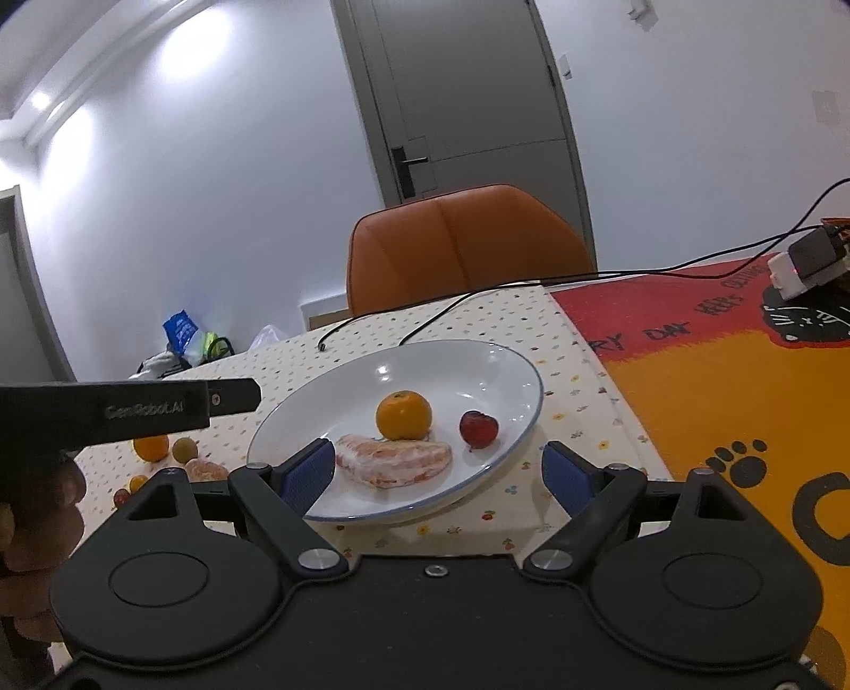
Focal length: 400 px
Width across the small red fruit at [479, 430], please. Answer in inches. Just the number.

1

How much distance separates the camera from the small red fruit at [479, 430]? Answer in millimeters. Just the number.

245

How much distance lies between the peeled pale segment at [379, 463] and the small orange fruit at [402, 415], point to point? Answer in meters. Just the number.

0.04

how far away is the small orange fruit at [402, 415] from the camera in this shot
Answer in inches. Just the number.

11

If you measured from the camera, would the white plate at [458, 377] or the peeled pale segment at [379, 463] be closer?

peeled pale segment

